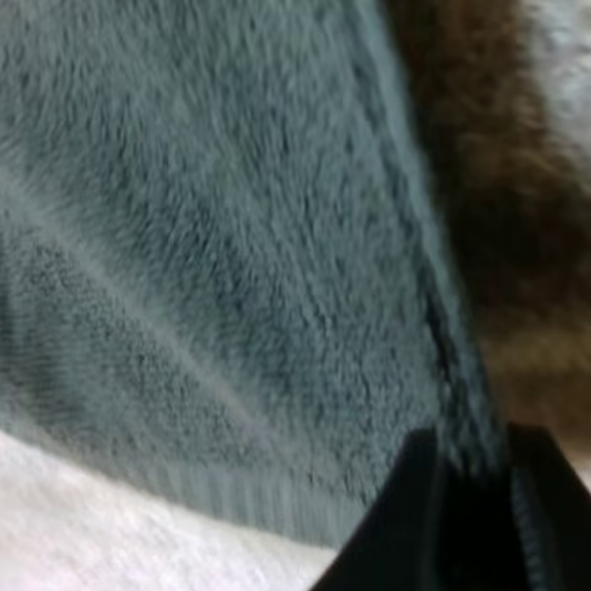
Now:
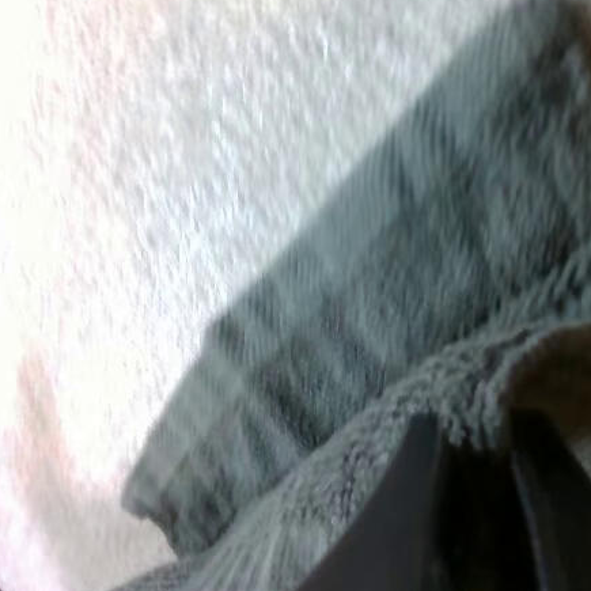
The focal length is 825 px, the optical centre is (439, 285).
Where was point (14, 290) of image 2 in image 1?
out of view
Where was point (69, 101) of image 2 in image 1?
out of view
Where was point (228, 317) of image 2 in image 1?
out of view
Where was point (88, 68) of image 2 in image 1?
out of view
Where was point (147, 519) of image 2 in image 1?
out of view
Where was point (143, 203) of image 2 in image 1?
out of view
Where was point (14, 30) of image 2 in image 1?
out of view
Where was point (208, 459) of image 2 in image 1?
out of view
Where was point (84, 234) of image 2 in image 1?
out of view
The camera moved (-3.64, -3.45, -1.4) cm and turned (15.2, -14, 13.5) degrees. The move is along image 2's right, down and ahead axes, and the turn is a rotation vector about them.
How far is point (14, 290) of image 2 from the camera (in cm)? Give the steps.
Match in image 1: out of view, so can't triangulate
Estimated depth ≈ 38.9 cm
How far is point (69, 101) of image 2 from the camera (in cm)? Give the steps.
Match in image 1: out of view, so can't triangulate
Estimated depth ≈ 28.5 cm
